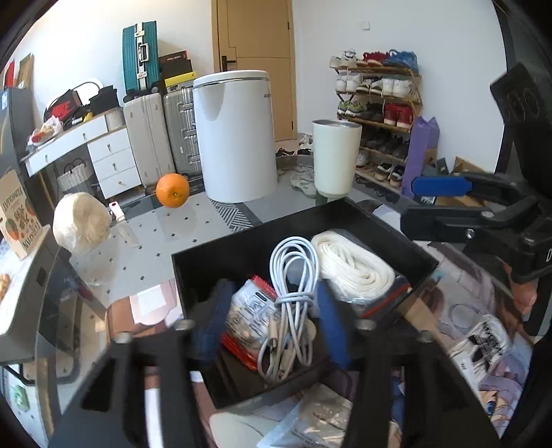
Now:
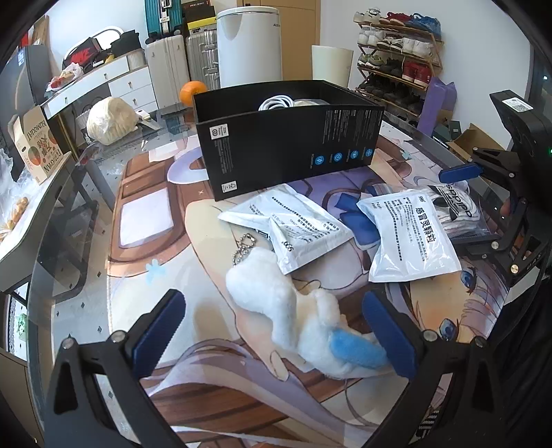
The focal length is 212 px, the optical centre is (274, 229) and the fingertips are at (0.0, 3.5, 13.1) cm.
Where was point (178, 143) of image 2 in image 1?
[164, 292]
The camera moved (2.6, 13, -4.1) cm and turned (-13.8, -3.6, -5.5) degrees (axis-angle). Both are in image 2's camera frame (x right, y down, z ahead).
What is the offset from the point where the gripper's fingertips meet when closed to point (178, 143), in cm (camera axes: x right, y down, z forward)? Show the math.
Same point in image 1: (164, 292)
Lens distortion: too large to triangulate
Depth by eye ≈ 26.6 cm
Right of the camera ≈ -14.0 cm
Down from the camera ≈ -12.3 cm
Offset = (right, down, depth) − fingertips = (-14.0, -12.3, 26.6) − (0.0, 3.5, 13.1) = (-14.0, -15.8, 13.5) cm
If I closed now, would that point be between the fingertips? no
